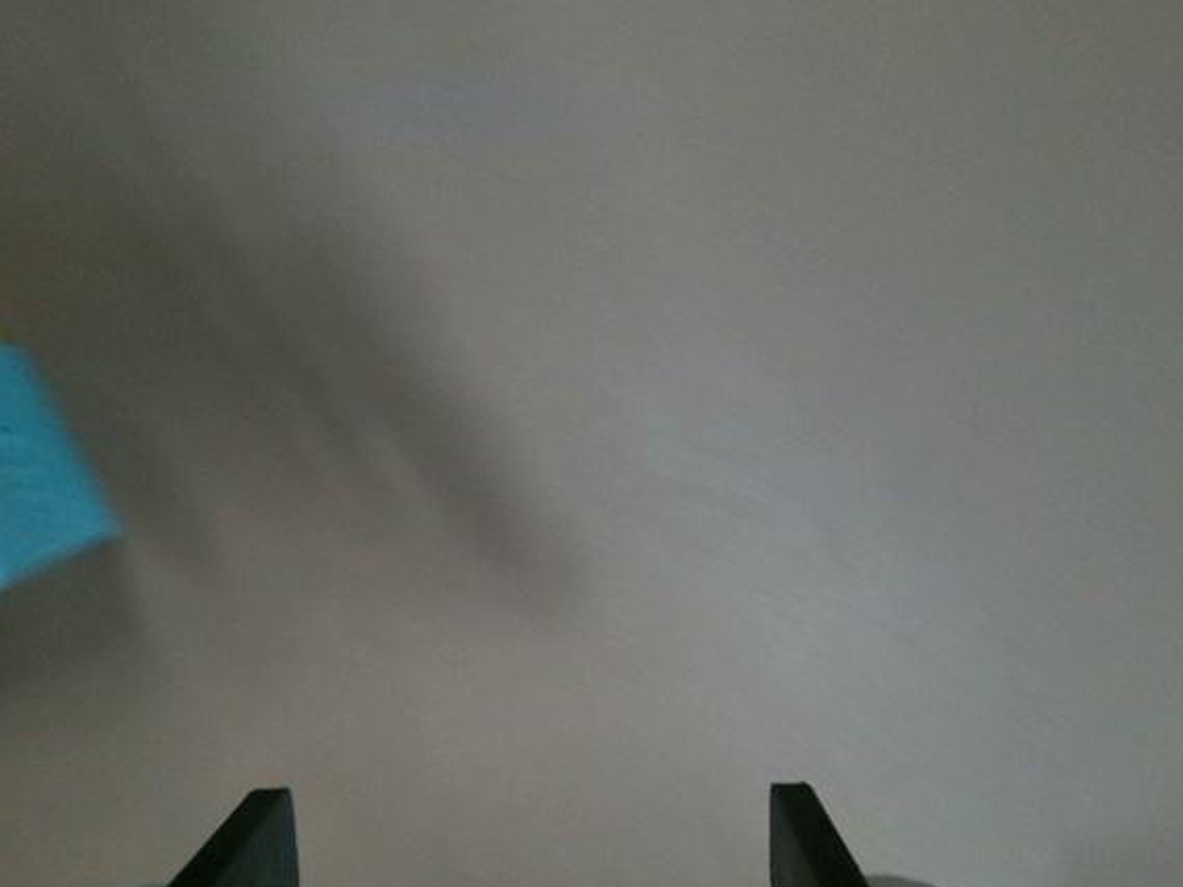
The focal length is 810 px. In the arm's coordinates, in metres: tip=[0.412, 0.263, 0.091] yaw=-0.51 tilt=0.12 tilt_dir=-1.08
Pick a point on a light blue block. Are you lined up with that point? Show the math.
Light blue block: at (11, 499)
Going straight down, the gripper lands at: (518, 633)
Gap right in the picture ≈ -0.125 m
Gap up in the picture ≈ 0.054 m
Picture right, in the arm's axes = (cos(yaw), sin(yaw)) = (cos(-0.51), sin(-0.51)) = (0.873, -0.488)
Picture up, in the arm's axes = (-sin(yaw), cos(yaw)) = (0.488, 0.873)
Move = gap right × picture right + gap up × picture up = -0.125 × (0.873, -0.488) + 0.054 × (0.488, 0.873) = (-0.083, 0.108) m
Target = tip + move = (0.412, 0.263) + (-0.083, 0.108) = (0.329, 0.371) m
Length of the move = √((-0.083)² + 0.108²) = 0.136 m
Lined up (within 0.02 m)? 0.136 ≥ 0.02, so no
